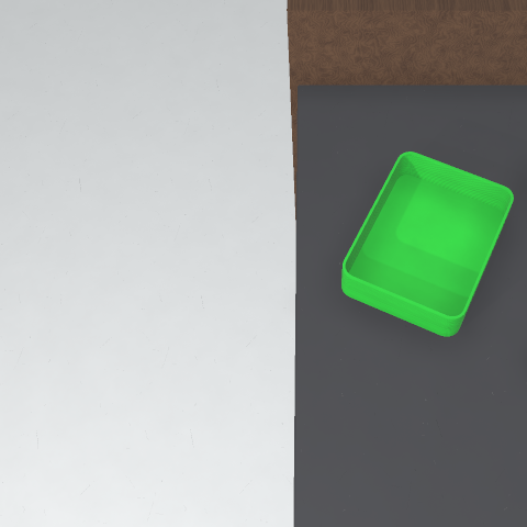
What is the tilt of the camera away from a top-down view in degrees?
About 29°
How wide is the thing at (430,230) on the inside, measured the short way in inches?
About 5 inches
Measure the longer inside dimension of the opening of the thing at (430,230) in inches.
About 7 inches
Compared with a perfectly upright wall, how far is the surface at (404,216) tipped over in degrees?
About 90°
